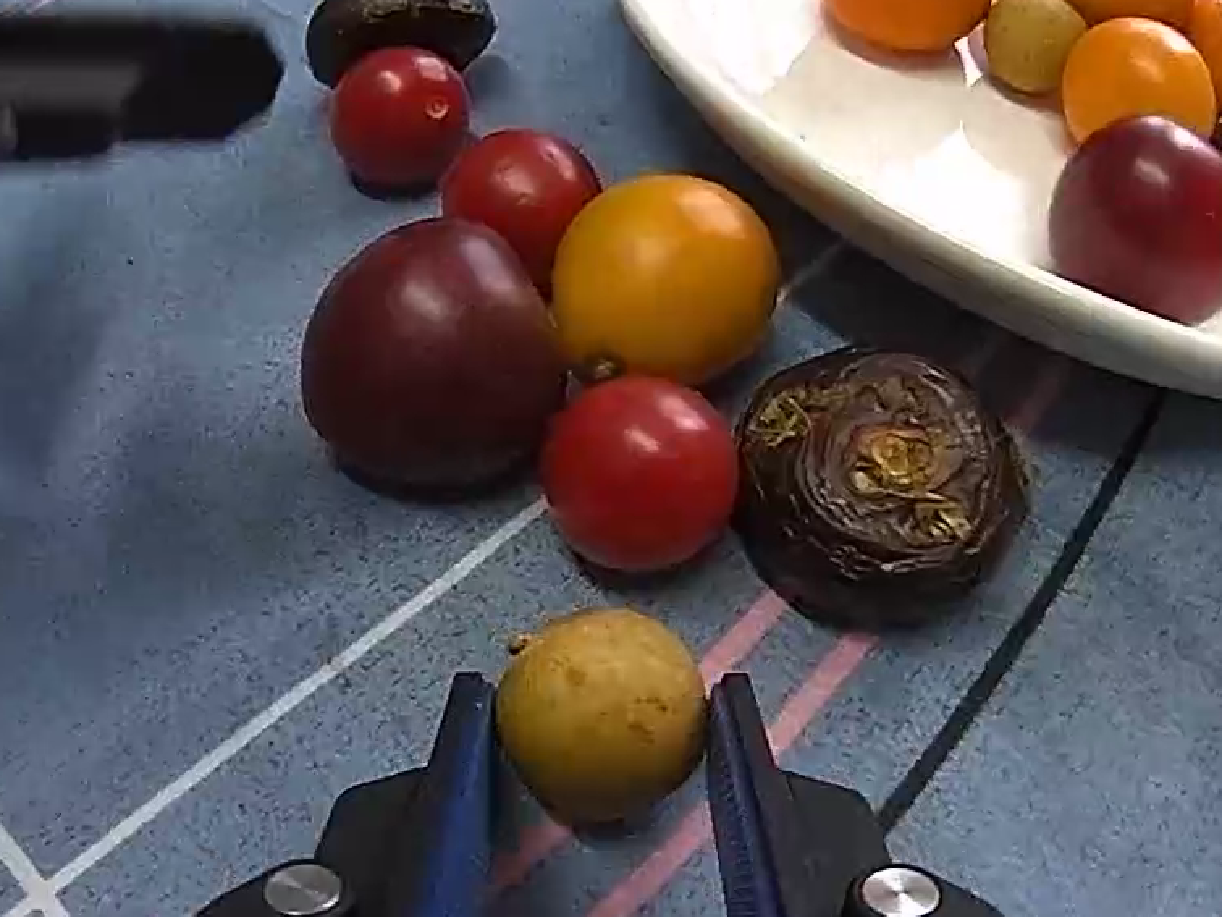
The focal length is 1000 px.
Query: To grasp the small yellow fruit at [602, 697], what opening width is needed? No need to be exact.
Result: 25 mm.
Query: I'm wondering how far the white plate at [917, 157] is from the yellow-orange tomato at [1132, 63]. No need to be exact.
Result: 53 mm.
